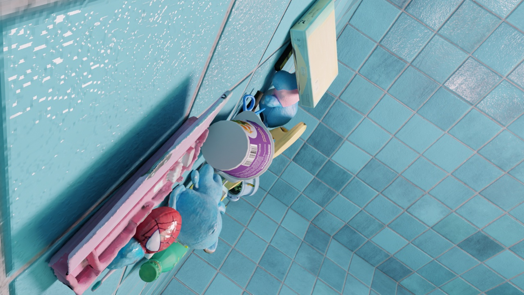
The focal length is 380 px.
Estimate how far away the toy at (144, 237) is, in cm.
58.0
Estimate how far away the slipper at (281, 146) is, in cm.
96.5
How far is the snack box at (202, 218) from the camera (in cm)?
83.4
